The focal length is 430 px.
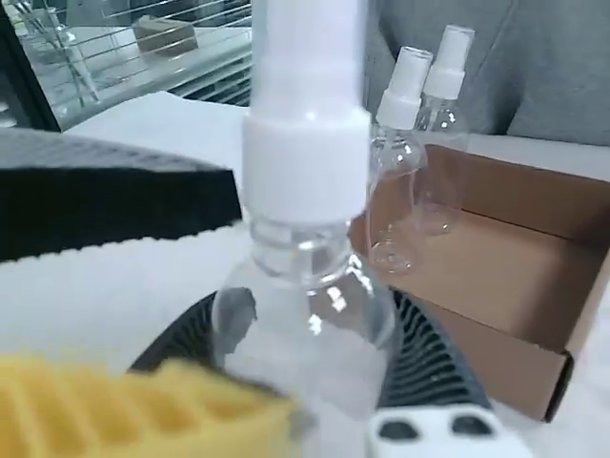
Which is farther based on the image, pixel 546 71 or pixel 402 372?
pixel 546 71

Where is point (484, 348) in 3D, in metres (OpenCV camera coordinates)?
(0.086, 0.060, 0.216)

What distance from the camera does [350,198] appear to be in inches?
3.12

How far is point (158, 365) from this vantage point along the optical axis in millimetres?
89

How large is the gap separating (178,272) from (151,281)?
2.2 centimetres

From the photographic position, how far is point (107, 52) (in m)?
0.772

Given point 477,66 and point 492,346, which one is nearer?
point 492,346

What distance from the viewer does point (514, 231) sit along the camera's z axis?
0.351 metres

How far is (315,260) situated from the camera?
3.39 inches

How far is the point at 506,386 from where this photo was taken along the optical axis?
0.220 metres

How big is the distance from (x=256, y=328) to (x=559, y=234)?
1.039 ft

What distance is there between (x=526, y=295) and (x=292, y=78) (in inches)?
11.05

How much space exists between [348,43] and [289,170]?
0.022 m

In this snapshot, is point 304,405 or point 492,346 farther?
point 492,346

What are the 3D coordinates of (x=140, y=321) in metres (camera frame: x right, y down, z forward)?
(-0.121, 0.064, 0.303)

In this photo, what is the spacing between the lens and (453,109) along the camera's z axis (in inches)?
12.02

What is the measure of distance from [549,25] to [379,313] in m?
0.417

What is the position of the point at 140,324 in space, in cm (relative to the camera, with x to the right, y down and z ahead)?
(-12.0, 6.7, 30.0)

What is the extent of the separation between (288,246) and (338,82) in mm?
32

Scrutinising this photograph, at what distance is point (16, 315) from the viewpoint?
31.7 cm

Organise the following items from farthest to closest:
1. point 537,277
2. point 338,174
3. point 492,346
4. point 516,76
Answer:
point 516,76, point 537,277, point 492,346, point 338,174

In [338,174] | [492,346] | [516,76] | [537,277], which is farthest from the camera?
[516,76]

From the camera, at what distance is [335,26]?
0.218 ft
